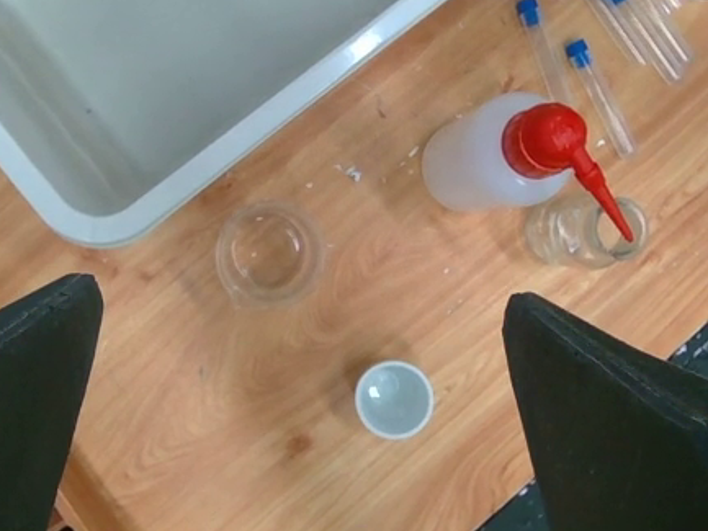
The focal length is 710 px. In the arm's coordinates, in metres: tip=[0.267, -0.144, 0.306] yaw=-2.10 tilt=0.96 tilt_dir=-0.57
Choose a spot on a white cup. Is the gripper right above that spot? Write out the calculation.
White cup: at (393, 388)
Where the gripper would land: (272, 278)
Gap right in the picture ≈ 0.073 m
Gap up in the picture ≈ -0.064 m
Picture right, in the arm's axes = (cos(yaw), sin(yaw)) = (cos(-2.10), sin(-2.10)) = (-0.505, -0.863)
Picture up, in the arm's axes = (-sin(yaw), cos(yaw)) = (0.863, -0.505)
Move = gap right × picture right + gap up × picture up = 0.073 × (-0.505, -0.863) + (-0.064) × (0.863, -0.505) = (-0.092, -0.031) m
New position = tip + move = (0.267, -0.144) + (-0.092, -0.031) = (0.175, -0.175) m
Length of the move = √((-0.092)² + (-0.031)²) = 0.097 m
Lined up (within 0.02 m)? 0.097 ≥ 0.02, so no
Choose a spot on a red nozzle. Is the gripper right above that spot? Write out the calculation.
Red nozzle: at (546, 131)
Where the gripper would land: (272, 278)
Gap right in the picture ≈ 0.117 m
Gap up in the picture ≈ 0.068 m
Picture right, in the arm's axes = (cos(yaw), sin(yaw)) = (cos(-2.10), sin(-2.10)) = (-0.505, -0.863)
Picture up, in the arm's axes = (-sin(yaw), cos(yaw)) = (0.863, -0.505)
Move = gap right × picture right + gap up × picture up = 0.117 × (-0.505, -0.863) + 0.068 × (0.863, -0.505) = (0.000, -0.135) m
New position = tip + move = (0.267, -0.144) + (0.000, -0.135) = (0.267, -0.279) m
Length of the move = √(0.000² + (-0.135)²) = 0.135 m
Lined up (within 0.02 m)? 0.135 ≥ 0.02, so no
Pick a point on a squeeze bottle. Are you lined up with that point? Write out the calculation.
Squeeze bottle: at (504, 156)
Where the gripper would land: (272, 278)
Gap right in the picture ≈ 0.108 m
Gap up in the picture ≈ 0.062 m
Picture right, in the arm's axes = (cos(yaw), sin(yaw)) = (cos(-2.10), sin(-2.10)) = (-0.505, -0.863)
Picture up, in the arm's axes = (-sin(yaw), cos(yaw)) = (0.863, -0.505)
Move = gap right × picture right + gap up × picture up = 0.108 × (-0.505, -0.863) + 0.062 × (0.863, -0.505) = (-0.001, -0.125) m
New position = tip + move = (0.267, -0.144) + (-0.001, -0.125) = (0.266, -0.269) m
Length of the move = √((-0.001)² + (-0.125)²) = 0.125 m
Lined up (within 0.02 m)? 0.125 ≥ 0.02, so no
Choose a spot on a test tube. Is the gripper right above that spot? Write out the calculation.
Test tube: at (594, 82)
Where the gripper would land: (272, 278)
Gap right in the picture ≈ 0.210 m
Gap up in the picture ≈ 0.132 m
Picture right, in the arm's axes = (cos(yaw), sin(yaw)) = (cos(-2.10), sin(-2.10)) = (-0.505, -0.863)
Picture up, in the arm's axes = (-sin(yaw), cos(yaw)) = (0.863, -0.505)
Move = gap right × picture right + gap up × picture up = 0.210 × (-0.505, -0.863) + 0.132 × (0.863, -0.505) = (0.008, -0.248) m
New position = tip + move = (0.267, -0.144) + (0.008, -0.248) = (0.275, -0.392) m
Length of the move = √(0.008² + (-0.248)²) = 0.248 m
Lined up (within 0.02 m)? 0.248 ≥ 0.02, so no
